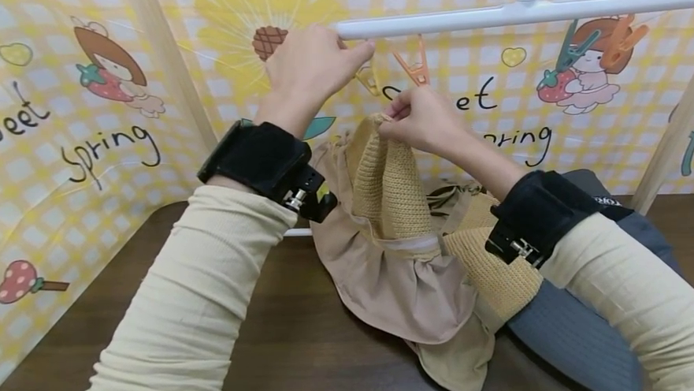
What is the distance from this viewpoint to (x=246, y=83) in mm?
522

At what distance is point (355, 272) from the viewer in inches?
19.54

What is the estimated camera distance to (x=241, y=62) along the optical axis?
1.652 feet

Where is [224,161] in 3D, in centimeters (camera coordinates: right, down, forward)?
(-7.9, -2.5, 27.1)

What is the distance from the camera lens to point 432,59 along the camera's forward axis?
18.37 inches

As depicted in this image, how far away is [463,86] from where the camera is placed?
49.4 centimetres

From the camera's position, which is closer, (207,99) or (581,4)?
(581,4)

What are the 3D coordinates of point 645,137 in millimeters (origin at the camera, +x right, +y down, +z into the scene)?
(469, -102, 533)

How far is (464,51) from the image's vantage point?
46.0 centimetres

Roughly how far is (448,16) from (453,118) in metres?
0.127

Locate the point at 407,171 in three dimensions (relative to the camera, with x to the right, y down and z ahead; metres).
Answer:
(0.061, -0.026, 0.380)

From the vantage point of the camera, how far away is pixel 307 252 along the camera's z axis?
22.95 inches

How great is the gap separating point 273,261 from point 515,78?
1.449ft

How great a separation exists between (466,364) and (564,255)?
227 millimetres

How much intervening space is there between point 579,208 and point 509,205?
48 mm

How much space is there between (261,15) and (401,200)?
283 mm

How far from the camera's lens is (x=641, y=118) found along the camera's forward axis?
0.513m

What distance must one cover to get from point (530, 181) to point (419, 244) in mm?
151

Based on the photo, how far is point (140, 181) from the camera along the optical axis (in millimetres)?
720
